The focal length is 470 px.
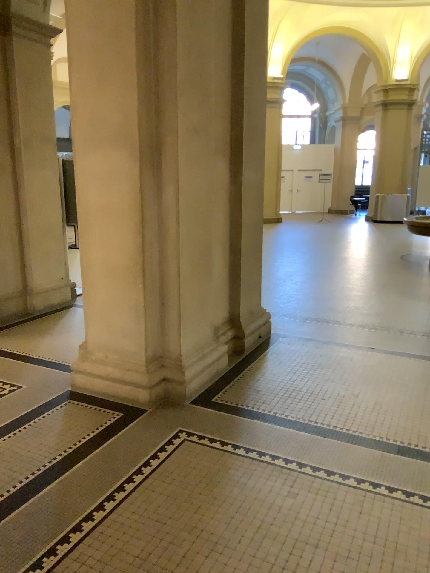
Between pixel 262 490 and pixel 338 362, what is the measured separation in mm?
1884

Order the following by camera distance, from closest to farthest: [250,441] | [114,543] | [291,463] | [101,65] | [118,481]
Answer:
[114,543], [118,481], [291,463], [250,441], [101,65]

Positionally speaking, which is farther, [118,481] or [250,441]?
[250,441]

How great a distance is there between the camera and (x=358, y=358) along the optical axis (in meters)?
4.16

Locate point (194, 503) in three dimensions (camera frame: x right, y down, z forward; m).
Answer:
(-0.09, 1.09, 2.31)

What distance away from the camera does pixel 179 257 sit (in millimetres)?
3391

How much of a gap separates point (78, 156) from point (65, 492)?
213cm

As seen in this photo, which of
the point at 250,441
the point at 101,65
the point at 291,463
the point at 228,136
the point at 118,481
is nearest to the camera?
the point at 118,481

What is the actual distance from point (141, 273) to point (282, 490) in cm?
166

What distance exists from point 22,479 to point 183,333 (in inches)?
56.1

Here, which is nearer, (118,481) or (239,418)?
(118,481)

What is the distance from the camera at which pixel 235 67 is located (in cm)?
394

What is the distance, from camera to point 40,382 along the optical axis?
3656mm

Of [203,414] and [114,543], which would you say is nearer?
[114,543]

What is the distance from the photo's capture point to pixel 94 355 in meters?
3.56

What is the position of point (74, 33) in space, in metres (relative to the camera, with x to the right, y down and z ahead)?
(-0.91, -1.61, 3.09)

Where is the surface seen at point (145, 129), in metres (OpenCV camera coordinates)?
(-0.46, -1.00, 3.17)

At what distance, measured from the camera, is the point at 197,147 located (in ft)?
11.3

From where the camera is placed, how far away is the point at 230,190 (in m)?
4.18

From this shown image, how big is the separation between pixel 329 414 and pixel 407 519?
999 millimetres

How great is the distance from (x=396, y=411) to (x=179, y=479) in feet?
5.18

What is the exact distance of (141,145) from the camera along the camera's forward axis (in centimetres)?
316

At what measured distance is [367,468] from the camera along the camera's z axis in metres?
2.59
